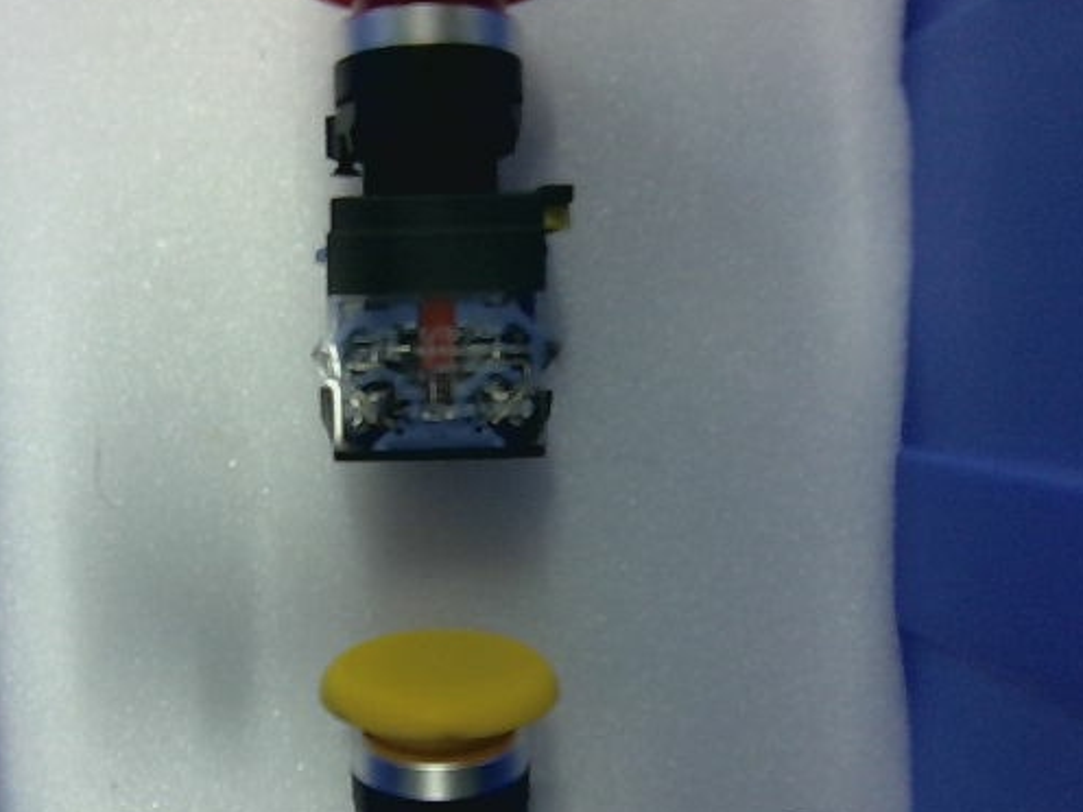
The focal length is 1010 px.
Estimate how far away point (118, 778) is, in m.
0.186
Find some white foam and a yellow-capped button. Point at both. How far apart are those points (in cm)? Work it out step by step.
White foam: at (182, 559), depth ≈ 18.3 cm
Yellow-capped button: at (424, 690), depth ≈ 16.3 cm
Gap in the image plane ≈ 4.8 cm
Depth gap = 18.3 - 16.3 = 2.0 cm
Total distance = √(gap in the image plane² + depth gap²) = √(4.8² + 2.0²) = 5.2 cm
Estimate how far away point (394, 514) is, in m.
0.183
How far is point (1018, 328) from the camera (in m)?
0.149
